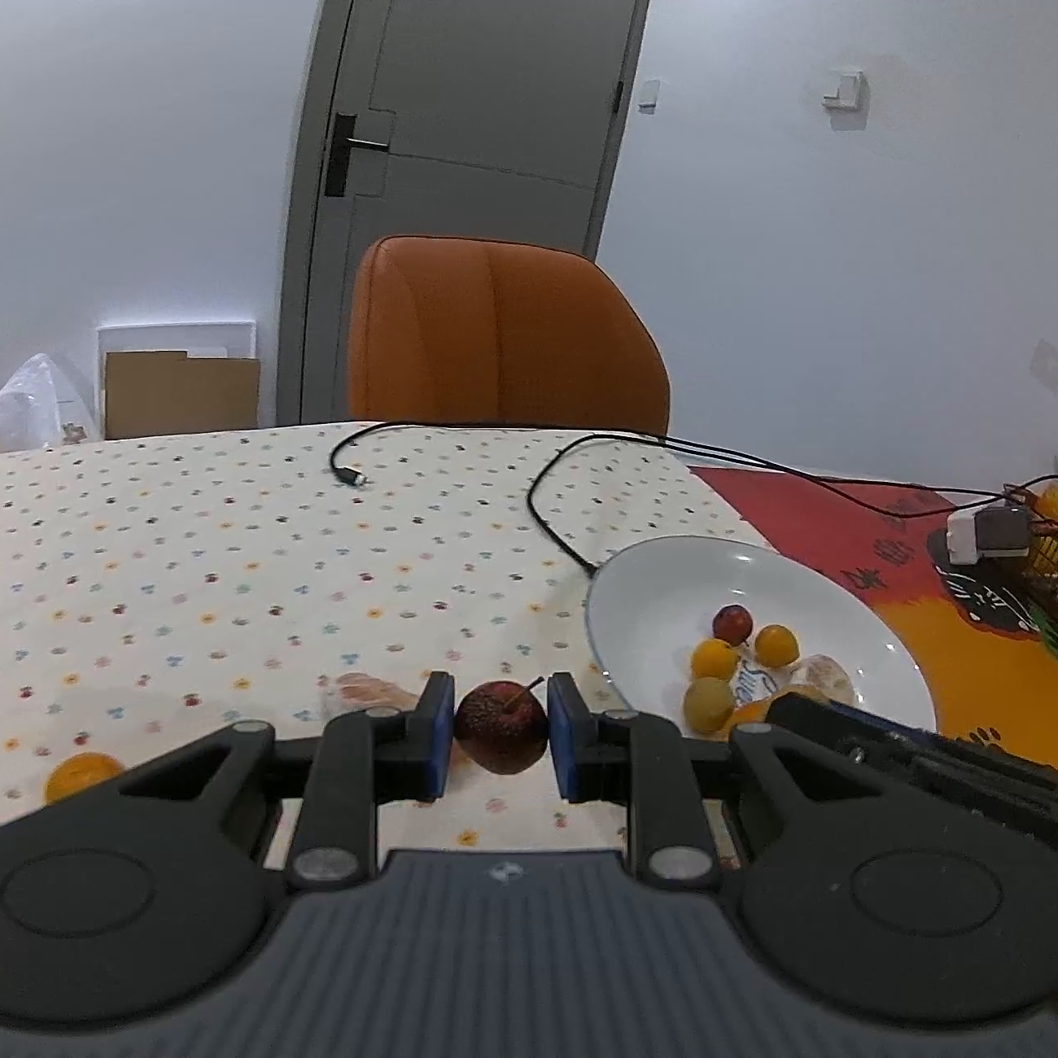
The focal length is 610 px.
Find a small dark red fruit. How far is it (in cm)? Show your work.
Pixel: (500, 727)
Edges: (500, 681), (500, 775)
Size in pixels = 775 - 681 = 94 px
Actual size ≈ 2.1 cm
Distance = focal length × actual size / size in pixels = 610 × 2.1 / 94 = 13.6 cm
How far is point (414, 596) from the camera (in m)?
0.319
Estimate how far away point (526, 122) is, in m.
1.324
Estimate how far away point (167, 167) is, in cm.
110.0
